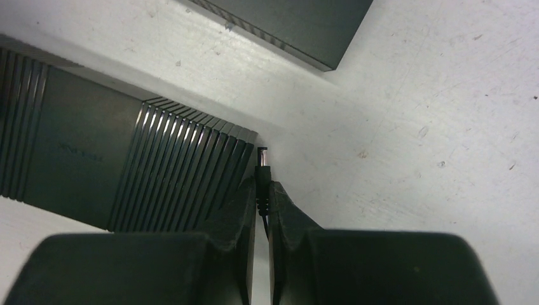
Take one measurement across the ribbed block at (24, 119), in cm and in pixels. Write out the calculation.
Physical span: about 6.1 cm
Endpoints: (24, 56), (24, 195)
Span in the image = 195 - 56 = 139 px
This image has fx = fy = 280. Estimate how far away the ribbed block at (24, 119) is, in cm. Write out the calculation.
Distance from the camera = focal length * physical span / span in the image = 280 * 6.1 / 139 = 12.3 cm
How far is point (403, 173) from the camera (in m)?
0.15
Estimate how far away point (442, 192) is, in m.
0.15
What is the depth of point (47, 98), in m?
0.12
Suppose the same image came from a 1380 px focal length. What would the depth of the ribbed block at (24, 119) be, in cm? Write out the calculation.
Distance from the camera = focal length * physical span / span in the image = 1380 * 6.1 / 139 = 60.6 cm
